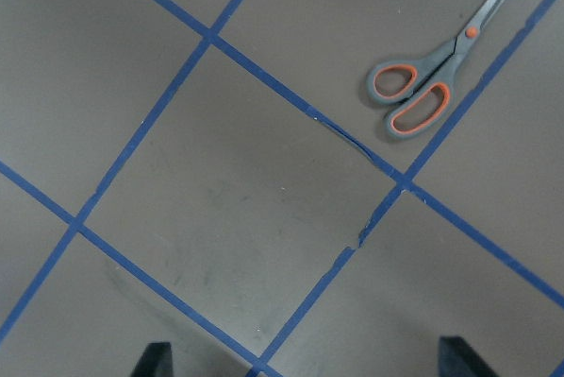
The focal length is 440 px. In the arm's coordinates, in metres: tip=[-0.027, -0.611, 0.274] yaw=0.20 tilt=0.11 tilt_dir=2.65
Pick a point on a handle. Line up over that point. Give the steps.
Handle: pixel (442, 79)
Where the gripper would land: (308, 236)
Gap right in the image ≈ 0.130 m
Gap up in the image ≈ 0.150 m
Image right, in the arm's axes = (cos(yaw), sin(yaw)) = (cos(0.20), sin(0.20)) = (0.980, 0.199)
Image up, in the arm's axes = (-sin(yaw), cos(yaw)) = (-0.199, 0.980)
Move = gap right × image right + gap up × image up = 0.130 × (0.980, 0.199) + 0.150 × (-0.199, 0.980) = (0.098, 0.173) m
Target = tip + move = (-0.027, -0.611) + (0.098, 0.173) = (0.071, -0.438) m
Distance to move = √(0.098² + 0.173²) = 0.199 m
Lined up before moving (within 0.02 m)? 0.199 ≥ 0.02, so no
